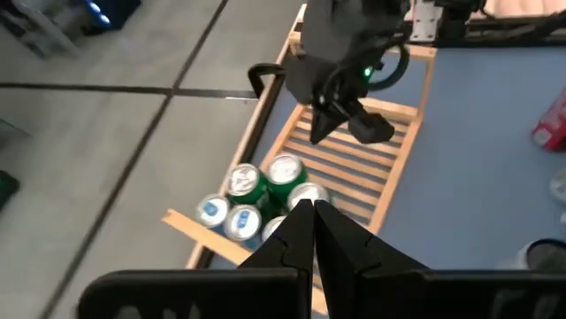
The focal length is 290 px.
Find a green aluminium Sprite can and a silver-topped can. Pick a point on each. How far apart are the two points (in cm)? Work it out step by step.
Green aluminium Sprite can: pixel (248, 193), depth ≈ 42.6 cm
Silver-topped can: pixel (213, 207), depth ≈ 40.7 cm
Difference across the image ≈ 5.1 cm
Depth difference = 42.6 - 40.7 = 1.9 cm
Total distance = √(difference across the image² + depth difference²) = √(5.1² + 1.9²) = 5.4 cm
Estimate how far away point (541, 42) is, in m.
0.567
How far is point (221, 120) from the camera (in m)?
1.972
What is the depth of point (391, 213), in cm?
48.9
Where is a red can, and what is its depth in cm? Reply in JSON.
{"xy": [549, 132], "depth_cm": 44.7}
